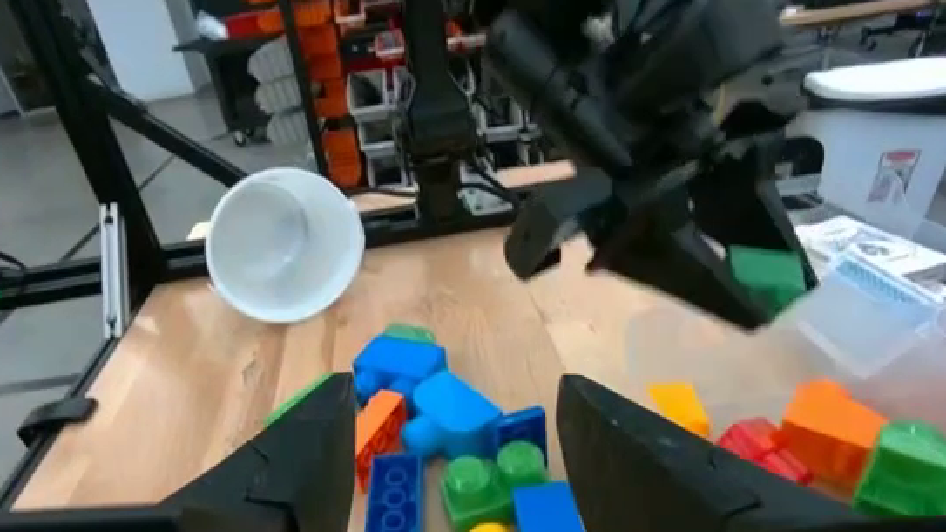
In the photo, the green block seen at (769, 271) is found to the right of the gripper.
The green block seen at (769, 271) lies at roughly 24.8cm from the camera.
